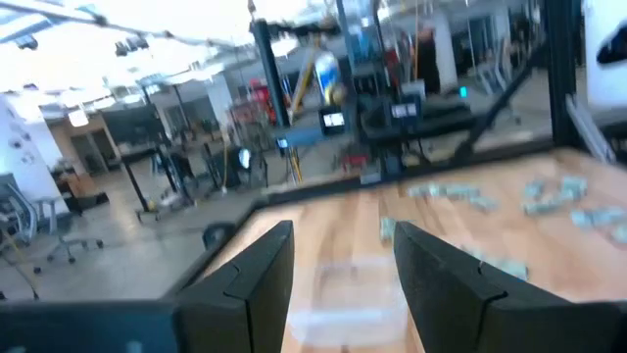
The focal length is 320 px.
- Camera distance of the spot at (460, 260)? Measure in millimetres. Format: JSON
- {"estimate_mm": 75}
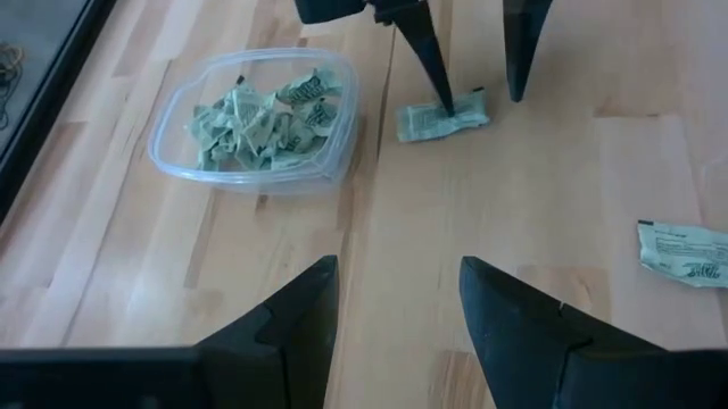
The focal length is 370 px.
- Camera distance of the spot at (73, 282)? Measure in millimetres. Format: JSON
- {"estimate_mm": 285}
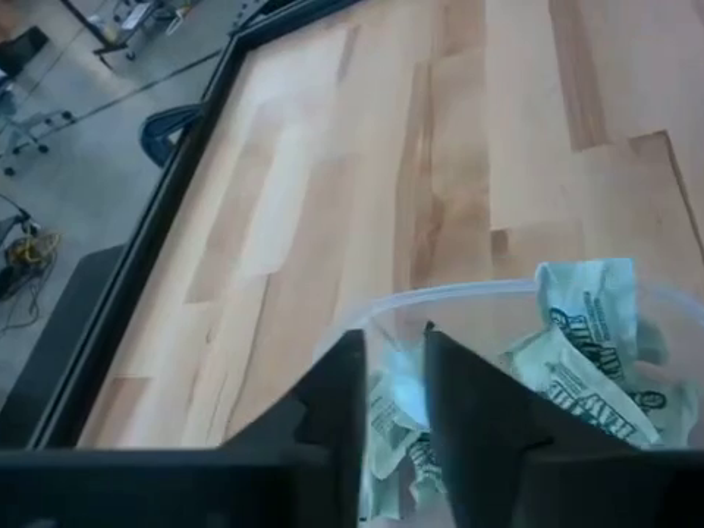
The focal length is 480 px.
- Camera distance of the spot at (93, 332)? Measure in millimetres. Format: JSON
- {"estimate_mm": 343}
